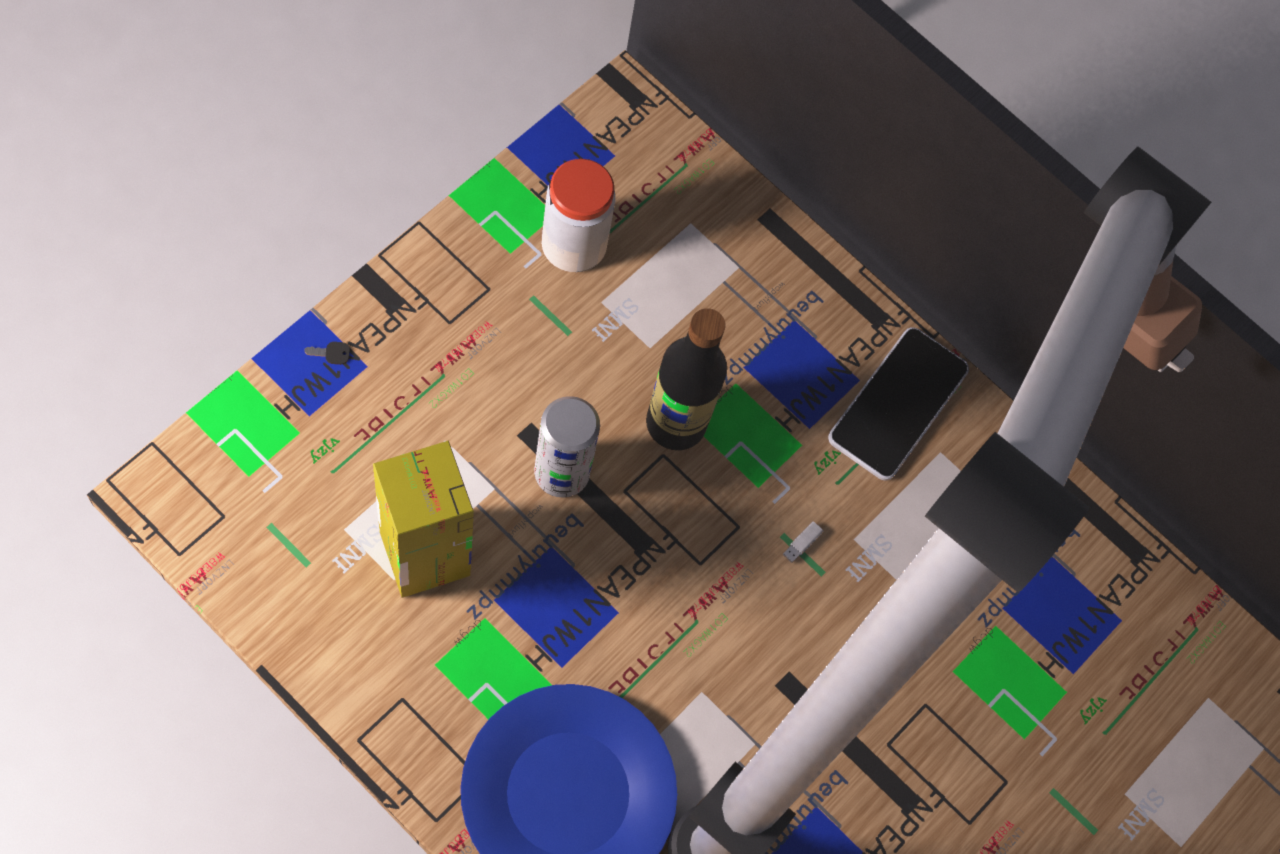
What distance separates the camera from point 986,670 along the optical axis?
1.763 meters

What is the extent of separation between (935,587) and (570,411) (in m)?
0.671

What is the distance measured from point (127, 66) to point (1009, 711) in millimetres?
1726

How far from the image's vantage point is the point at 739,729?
1719 mm

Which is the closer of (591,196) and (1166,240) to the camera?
(1166,240)

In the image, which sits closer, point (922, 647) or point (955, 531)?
point (955, 531)

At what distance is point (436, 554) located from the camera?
164.5 centimetres

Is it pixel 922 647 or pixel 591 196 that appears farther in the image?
pixel 591 196

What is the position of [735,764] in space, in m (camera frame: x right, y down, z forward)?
(0.076, 0.269, 1.496)

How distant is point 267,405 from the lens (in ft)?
5.864

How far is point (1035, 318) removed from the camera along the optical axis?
1.770 m

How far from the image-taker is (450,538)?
1.617 metres

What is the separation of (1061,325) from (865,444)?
701 millimetres

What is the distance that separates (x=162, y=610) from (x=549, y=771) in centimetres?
99.7

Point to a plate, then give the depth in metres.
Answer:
(568, 777), 1.684 metres

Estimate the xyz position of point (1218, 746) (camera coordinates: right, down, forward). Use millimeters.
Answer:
(543, 300, 1759)

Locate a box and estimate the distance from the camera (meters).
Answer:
[424,518], 1.562 meters

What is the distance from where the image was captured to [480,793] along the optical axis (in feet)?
5.452

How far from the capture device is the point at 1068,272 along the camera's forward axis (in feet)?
5.502
